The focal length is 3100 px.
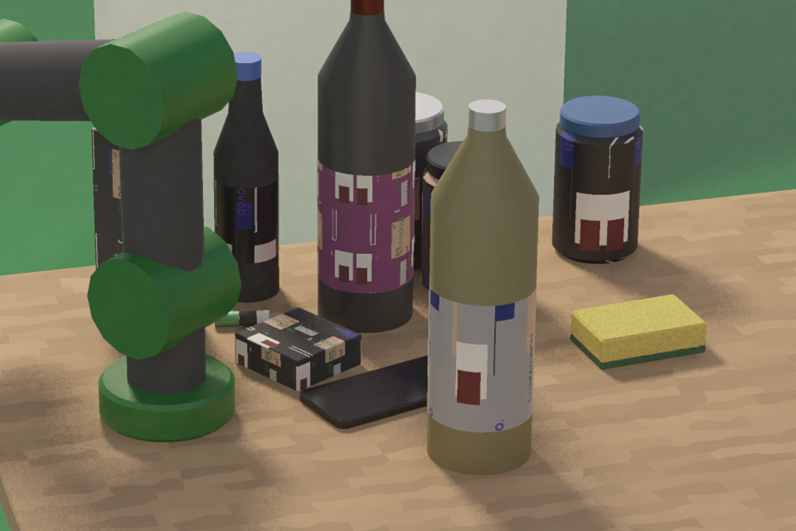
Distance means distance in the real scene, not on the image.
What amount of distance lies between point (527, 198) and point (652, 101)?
8.885 feet

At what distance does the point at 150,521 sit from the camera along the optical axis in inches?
98.21

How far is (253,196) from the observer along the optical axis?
9.289ft

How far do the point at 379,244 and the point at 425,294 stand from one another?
12.8cm

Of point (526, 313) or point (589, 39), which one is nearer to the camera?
point (526, 313)

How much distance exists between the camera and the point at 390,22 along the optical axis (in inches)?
176.42

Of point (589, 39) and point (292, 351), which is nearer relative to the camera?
point (292, 351)

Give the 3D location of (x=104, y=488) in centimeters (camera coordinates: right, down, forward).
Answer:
(-24.1, 18.3, 254.5)

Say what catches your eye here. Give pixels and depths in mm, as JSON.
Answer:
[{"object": "sponge", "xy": [638, 331], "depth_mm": 2760}]

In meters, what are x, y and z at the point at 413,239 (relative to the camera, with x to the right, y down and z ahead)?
(0.014, -0.024, 2.819)

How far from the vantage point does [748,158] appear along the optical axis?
494.9 cm

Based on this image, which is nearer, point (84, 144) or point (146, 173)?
point (146, 173)

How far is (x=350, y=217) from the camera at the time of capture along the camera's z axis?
2773mm

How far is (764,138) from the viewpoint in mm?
5031

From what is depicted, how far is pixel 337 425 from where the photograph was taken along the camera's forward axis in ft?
8.673

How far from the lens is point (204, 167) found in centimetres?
448.9

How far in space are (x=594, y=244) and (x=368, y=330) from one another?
0.863ft

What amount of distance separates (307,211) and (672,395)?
1.901 m
